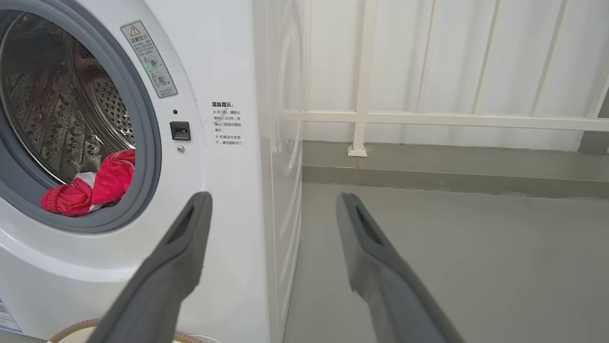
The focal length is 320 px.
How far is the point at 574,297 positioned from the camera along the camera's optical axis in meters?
0.746

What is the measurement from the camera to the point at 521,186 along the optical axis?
1146mm

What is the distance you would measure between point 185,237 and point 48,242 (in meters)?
0.528

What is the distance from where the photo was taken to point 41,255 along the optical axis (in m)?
0.450

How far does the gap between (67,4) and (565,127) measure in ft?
4.494

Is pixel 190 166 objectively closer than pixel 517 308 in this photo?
Yes

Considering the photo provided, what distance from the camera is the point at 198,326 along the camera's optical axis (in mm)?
457

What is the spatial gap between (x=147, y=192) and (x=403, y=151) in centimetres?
111.7

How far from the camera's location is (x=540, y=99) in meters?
1.158

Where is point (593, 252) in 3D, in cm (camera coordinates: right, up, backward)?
(75.3, -21.3, -88.7)

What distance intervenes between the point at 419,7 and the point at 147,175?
3.602 ft

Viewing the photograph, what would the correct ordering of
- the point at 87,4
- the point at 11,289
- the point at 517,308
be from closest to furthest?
the point at 87,4 < the point at 11,289 < the point at 517,308

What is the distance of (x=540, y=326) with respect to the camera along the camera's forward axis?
67.7cm

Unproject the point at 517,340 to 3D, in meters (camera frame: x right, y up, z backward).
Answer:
(0.410, -0.328, -0.644)

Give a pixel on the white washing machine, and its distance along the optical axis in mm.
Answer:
[232, 16], 272 mm

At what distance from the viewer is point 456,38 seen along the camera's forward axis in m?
1.140

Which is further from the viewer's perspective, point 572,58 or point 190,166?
point 572,58

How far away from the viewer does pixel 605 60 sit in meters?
1.082

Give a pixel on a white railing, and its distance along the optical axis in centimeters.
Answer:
[463, 118], 119.8 centimeters
